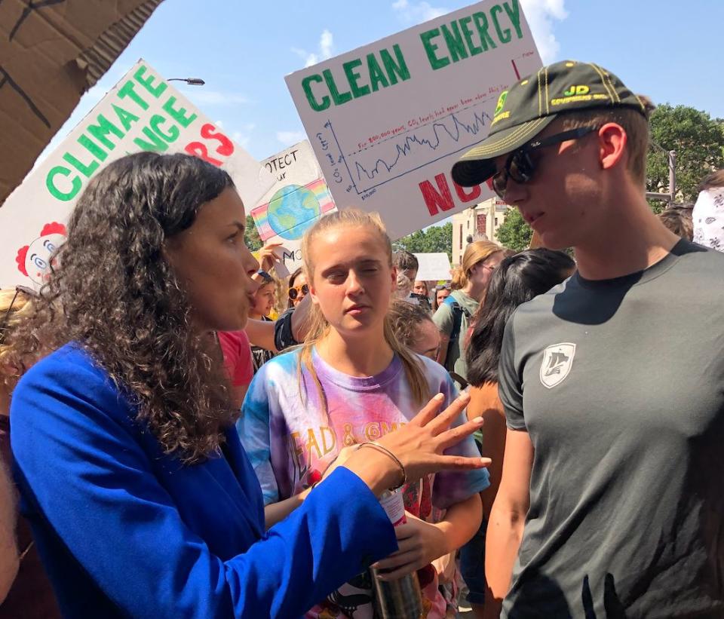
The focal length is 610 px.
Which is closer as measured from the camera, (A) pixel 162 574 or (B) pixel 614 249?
(A) pixel 162 574

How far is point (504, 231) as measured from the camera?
52.9 m

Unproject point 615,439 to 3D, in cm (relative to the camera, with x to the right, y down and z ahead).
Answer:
(58, 30, 140)

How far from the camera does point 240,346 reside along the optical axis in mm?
3117

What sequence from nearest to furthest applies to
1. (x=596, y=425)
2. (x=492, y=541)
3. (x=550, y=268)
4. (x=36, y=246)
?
(x=596, y=425), (x=492, y=541), (x=550, y=268), (x=36, y=246)

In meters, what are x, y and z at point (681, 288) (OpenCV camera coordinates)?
(0.74, -0.05, 1.42)

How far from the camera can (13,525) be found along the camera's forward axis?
113cm

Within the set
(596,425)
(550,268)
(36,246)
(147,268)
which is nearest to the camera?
(147,268)

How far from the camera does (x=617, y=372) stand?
1.43m

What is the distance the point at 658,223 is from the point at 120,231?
1.29 metres

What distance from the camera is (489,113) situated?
151 inches

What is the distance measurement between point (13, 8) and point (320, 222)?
131cm

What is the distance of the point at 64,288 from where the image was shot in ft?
4.02

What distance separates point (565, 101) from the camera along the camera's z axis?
1.53 m

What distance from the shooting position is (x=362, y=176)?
142 inches

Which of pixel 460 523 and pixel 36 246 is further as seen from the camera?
pixel 36 246

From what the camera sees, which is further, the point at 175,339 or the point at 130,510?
the point at 175,339

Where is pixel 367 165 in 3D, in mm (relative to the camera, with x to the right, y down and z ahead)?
(33, -850, 3605)

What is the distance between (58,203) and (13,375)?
2.02m

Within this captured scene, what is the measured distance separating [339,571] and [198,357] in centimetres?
50

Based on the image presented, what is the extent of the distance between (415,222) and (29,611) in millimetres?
2745

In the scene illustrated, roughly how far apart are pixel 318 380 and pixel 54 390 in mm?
1117

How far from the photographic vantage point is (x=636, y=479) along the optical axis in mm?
1368
